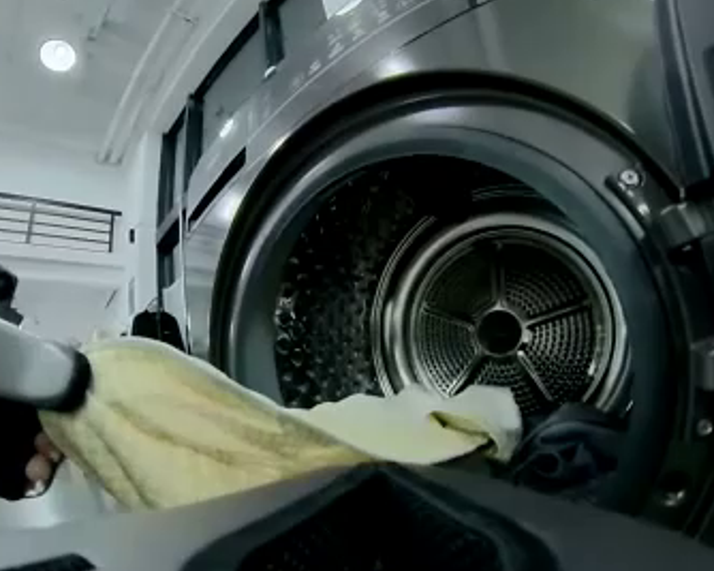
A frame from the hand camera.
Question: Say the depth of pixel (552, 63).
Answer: 163 millimetres

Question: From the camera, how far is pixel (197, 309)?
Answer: 406 millimetres

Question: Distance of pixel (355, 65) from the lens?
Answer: 257 millimetres

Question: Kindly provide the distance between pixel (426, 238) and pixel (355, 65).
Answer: 488 millimetres

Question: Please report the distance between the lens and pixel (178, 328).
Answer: 3069 millimetres

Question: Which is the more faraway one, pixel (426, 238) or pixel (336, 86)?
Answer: pixel (426, 238)

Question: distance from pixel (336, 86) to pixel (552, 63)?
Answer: 179 millimetres

